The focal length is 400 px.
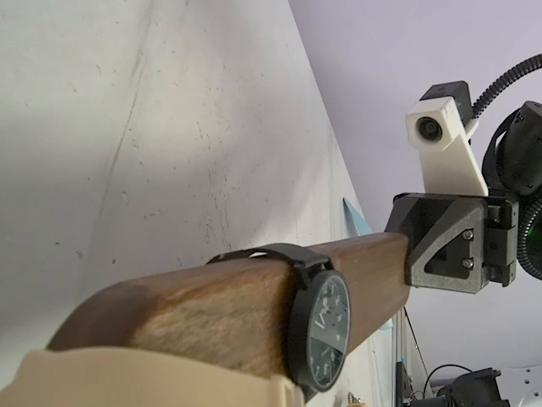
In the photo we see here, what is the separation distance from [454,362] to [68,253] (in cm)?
95.4

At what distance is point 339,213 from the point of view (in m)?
0.583

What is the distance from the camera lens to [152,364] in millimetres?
76

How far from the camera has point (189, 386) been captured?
0.249 ft

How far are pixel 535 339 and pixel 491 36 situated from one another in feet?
1.969

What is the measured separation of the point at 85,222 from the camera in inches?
7.07

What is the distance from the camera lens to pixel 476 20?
0.657 metres

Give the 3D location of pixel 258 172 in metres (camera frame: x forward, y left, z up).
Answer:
(0.363, 0.010, 0.024)

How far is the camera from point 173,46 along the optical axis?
29.3 centimetres

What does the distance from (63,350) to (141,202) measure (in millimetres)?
141

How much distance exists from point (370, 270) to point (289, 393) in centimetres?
15.3

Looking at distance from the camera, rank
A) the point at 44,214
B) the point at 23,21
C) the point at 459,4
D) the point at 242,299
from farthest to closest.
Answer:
the point at 459,4, the point at 23,21, the point at 44,214, the point at 242,299

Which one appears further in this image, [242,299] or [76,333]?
[242,299]

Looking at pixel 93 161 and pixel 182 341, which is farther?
pixel 93 161

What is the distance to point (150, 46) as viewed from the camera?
0.267 metres

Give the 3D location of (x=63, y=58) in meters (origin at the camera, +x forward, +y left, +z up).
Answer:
(0.198, 0.094, 0.061)

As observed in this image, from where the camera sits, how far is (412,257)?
27.5 centimetres

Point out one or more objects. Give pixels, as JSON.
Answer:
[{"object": "beige watch", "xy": [134, 392]}]
